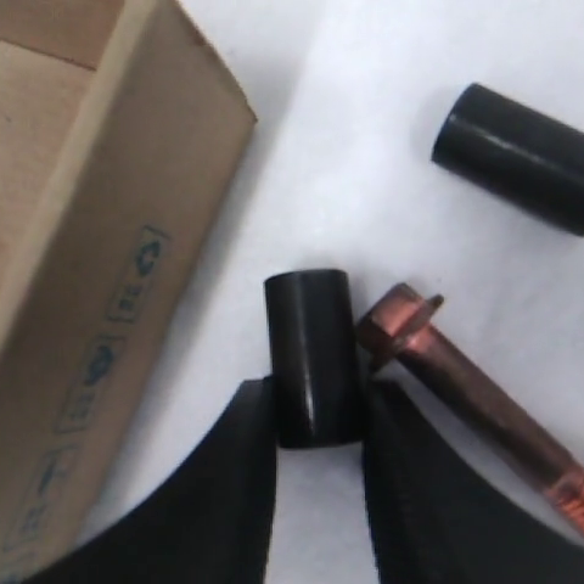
the black sleeve size along longest axis (centimeters): 3
depth at the copper bolt (centimeters): 10
the black sleeve seen at [313, 353] to the copper bolt seen at [497, 419] dist (centimeters): 3
sensor-to-black sleeve distance (centimeters): 11
